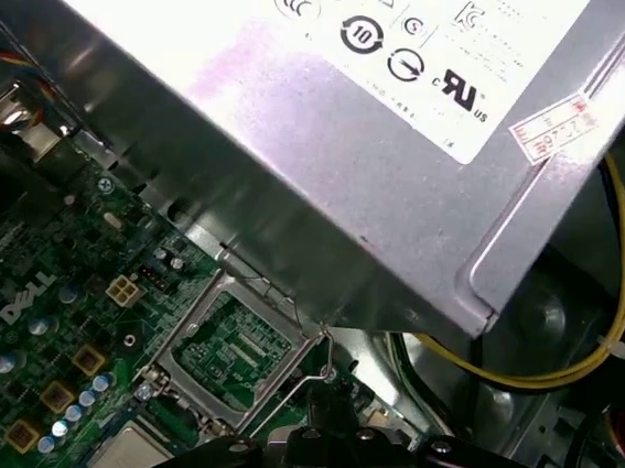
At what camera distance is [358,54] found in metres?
0.067

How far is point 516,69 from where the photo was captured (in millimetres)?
70

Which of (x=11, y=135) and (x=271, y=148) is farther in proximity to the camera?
(x=11, y=135)

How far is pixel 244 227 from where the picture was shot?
0.123m

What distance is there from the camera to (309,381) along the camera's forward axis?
0.638 ft

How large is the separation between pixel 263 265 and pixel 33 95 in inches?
4.51

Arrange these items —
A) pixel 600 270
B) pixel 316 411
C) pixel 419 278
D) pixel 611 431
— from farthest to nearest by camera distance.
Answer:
1. pixel 600 270
2. pixel 611 431
3. pixel 316 411
4. pixel 419 278

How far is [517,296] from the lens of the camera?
22.4 cm

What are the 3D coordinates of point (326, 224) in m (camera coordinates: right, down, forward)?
(0.002, -0.001, 0.064)

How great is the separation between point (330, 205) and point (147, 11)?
4.0cm

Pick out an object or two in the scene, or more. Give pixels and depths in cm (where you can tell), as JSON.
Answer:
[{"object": "thin wire lever", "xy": [330, 356]}, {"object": "metal power supply box", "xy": [369, 129], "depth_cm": 6.5}]

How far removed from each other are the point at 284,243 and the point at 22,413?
0.154 meters

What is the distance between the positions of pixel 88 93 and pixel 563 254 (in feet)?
0.707

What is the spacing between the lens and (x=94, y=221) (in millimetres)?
196

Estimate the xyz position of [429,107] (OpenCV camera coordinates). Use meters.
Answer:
(0.018, -0.019, 0.067)

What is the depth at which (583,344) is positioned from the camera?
0.218 m

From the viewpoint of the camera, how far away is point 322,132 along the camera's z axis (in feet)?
0.210
